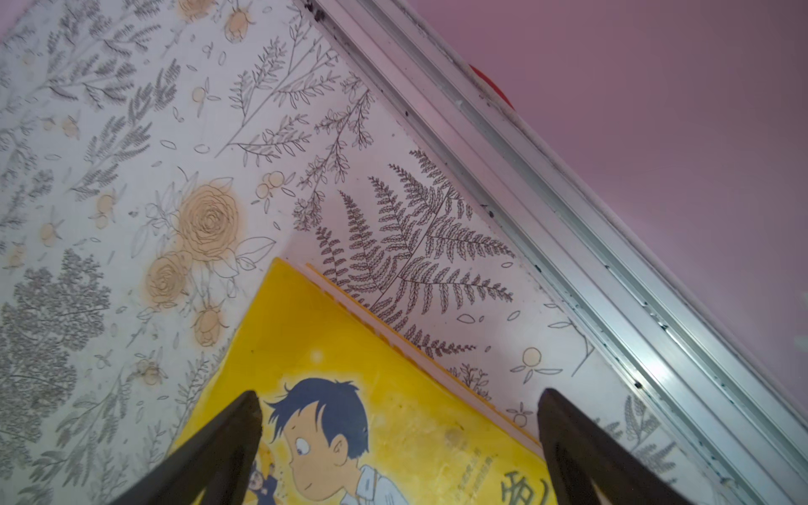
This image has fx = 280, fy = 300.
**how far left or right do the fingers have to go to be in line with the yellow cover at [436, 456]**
Roughly 15 mm right for the yellow cover at [436, 456].

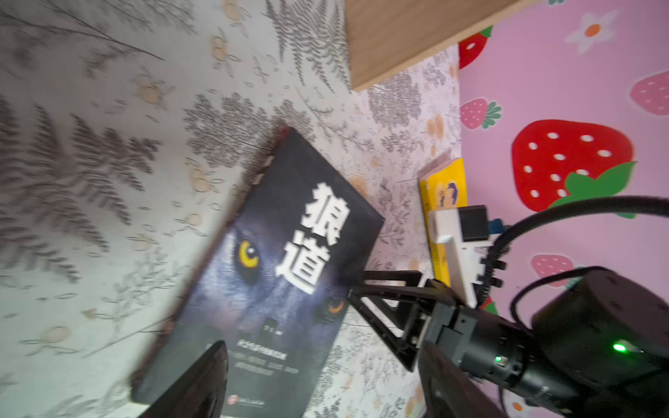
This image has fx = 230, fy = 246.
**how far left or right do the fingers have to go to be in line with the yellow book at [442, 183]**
Roughly 213 mm right for the yellow book at [442, 183].

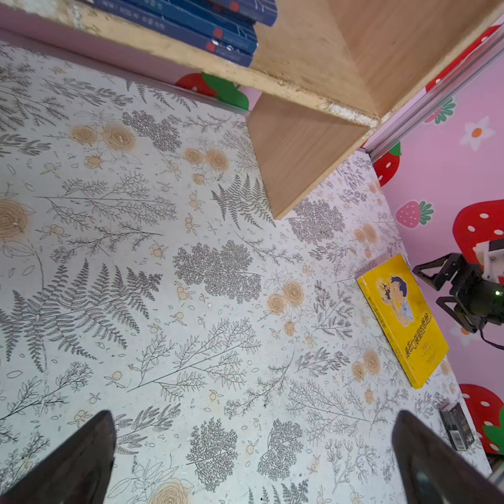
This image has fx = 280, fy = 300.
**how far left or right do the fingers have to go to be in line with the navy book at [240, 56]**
Roughly 12 mm left for the navy book at [240, 56].

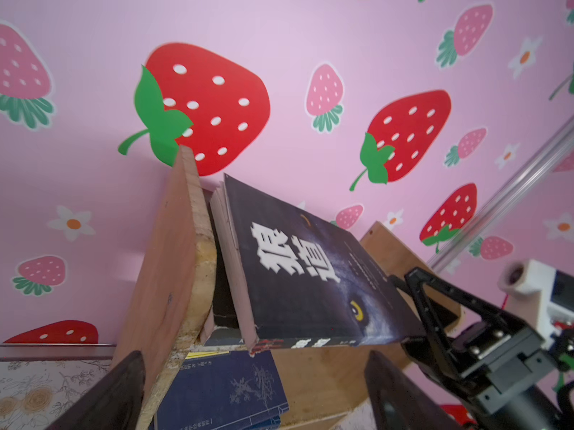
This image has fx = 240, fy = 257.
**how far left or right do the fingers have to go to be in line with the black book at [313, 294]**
Roughly 43 mm right for the black book at [313, 294].

